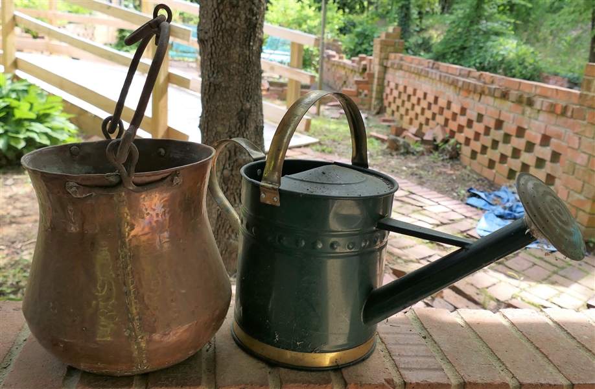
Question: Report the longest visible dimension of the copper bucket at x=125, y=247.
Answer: Around 45.7 centimetres, longest side.

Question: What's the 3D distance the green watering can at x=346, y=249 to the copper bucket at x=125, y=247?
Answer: The distance is about 27.8 centimetres.

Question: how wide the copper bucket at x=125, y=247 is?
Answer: Best guess: 22.4 centimetres.

